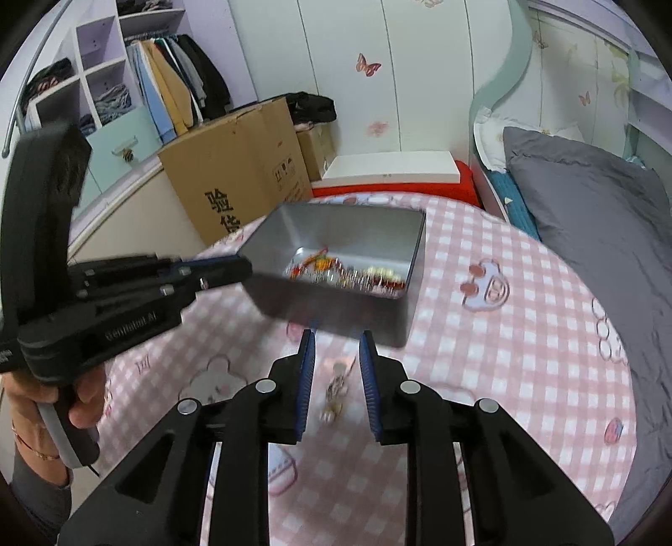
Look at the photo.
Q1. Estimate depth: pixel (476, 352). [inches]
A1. Close to 6.8 in.

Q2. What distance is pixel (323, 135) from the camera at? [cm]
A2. It's 113.6 cm away.

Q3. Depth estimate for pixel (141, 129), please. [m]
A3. Somewhere near 0.720 m.

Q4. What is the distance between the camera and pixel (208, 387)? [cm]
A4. Approximately 19.4 cm.

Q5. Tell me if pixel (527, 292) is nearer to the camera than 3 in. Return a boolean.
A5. false

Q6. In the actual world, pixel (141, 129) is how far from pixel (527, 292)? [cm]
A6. ~126.5 cm

